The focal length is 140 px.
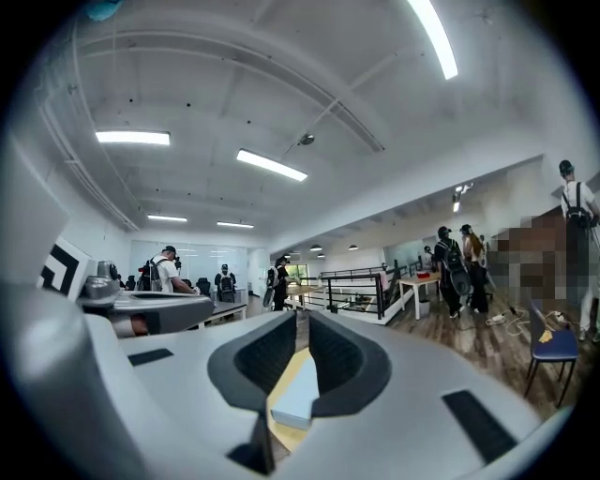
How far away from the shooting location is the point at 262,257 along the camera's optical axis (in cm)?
635.3

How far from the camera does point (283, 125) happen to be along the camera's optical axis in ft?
7.140

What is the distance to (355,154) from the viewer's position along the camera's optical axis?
9.533ft

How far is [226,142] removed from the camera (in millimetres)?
2377

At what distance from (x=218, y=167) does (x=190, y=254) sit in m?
3.471

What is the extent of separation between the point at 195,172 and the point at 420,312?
6336 mm

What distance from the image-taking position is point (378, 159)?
2.611 m

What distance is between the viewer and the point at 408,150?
2.082 meters

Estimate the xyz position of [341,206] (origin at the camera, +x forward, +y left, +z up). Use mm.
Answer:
(3396, -1000, 870)

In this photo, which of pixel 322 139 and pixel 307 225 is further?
pixel 307 225

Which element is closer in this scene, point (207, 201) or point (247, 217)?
point (207, 201)

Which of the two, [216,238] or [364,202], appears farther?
[216,238]

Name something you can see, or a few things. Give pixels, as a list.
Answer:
- folder (301,395)

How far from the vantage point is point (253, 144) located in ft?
8.433

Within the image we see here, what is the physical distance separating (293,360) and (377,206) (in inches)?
114.40

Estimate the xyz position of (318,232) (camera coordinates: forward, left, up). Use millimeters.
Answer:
(4007, -478, 273)

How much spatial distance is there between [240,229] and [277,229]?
5.296ft

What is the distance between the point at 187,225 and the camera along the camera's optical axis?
4589mm
